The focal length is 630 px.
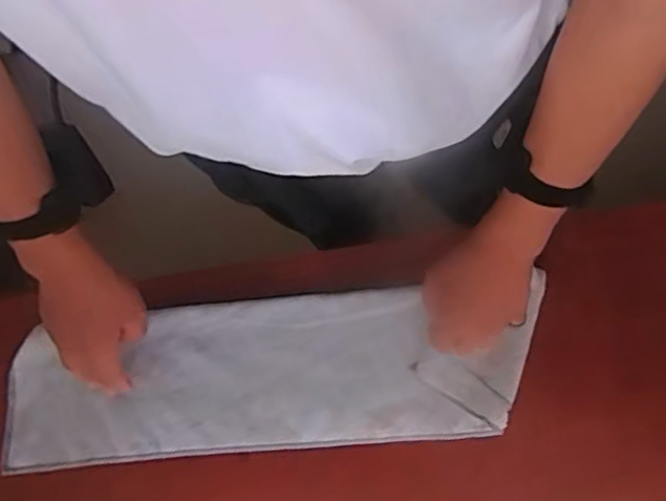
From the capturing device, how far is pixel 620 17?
0.31 meters

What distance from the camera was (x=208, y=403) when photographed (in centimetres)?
67.6

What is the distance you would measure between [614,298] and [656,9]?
1.309 ft

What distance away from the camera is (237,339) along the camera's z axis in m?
0.69

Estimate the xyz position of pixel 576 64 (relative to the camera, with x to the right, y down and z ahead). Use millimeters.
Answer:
(148, -113, 361)

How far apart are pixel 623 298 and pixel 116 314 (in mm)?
487

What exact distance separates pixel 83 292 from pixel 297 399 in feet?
0.72

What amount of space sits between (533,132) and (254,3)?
240mm

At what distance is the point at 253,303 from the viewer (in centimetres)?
69.1

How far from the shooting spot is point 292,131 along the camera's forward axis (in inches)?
13.76

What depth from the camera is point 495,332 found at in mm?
541

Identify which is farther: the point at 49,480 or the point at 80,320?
the point at 49,480

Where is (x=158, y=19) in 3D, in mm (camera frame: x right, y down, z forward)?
(-65, -91, 264)

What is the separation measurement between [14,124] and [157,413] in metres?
0.32

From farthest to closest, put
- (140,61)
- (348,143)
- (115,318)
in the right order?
(115,318)
(348,143)
(140,61)

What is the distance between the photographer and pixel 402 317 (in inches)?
25.20

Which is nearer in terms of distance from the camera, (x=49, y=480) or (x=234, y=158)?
(x=234, y=158)

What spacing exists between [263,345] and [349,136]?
37.8cm

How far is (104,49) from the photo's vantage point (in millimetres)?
293

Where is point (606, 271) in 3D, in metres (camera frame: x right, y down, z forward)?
(0.292, 0.023, 0.633)

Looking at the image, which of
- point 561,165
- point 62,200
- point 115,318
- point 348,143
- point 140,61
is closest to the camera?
point 140,61

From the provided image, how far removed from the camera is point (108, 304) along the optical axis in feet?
1.98
